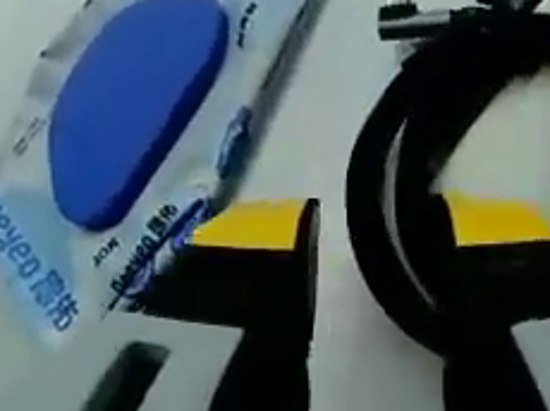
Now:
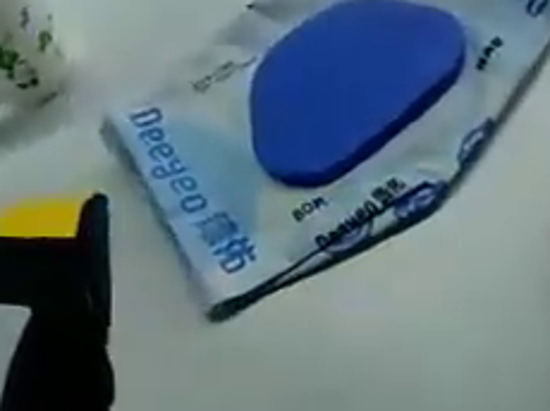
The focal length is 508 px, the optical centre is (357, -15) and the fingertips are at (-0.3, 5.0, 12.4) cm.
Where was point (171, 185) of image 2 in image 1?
[9, 254]
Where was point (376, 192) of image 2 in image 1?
[152, 223]
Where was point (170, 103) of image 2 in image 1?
[2, 174]
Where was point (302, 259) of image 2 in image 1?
[110, 306]
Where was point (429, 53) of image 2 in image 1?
[188, 46]
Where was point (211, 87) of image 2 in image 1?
[28, 147]
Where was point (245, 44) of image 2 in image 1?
[43, 95]
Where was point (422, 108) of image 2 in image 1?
[190, 112]
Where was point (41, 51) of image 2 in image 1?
out of view
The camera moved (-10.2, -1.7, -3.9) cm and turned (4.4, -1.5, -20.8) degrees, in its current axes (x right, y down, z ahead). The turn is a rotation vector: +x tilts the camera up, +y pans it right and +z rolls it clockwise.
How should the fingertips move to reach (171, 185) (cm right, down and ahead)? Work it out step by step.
Match in image 1: (9, 254)
Lens distortion: too large to triangulate
Estimated depth: about 19.5 cm
Right of the camera: about -8.0 cm
Down from the camera: about 8.6 cm
From the fingertips = (right, down, depth) - fingertips = (-8.0, 8.6, 19.5) - (-0.3, 5.0, 12.4) = (-7.7, 3.6, 7.1) cm
Is that point where the fingertips would close? no
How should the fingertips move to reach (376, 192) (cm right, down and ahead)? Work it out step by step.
Match in image 1: (152, 223)
Lens distortion: too large to triangulate
Estimated depth: about 18.9 cm
Right of the camera: about 0.7 cm
Down from the camera: about 8.2 cm
From the fingertips = (right, down, depth) - fingertips = (0.7, 8.2, 18.9) - (-0.3, 5.0, 12.4) = (1.0, 3.2, 6.5) cm
Is that point where the fingertips would close? no
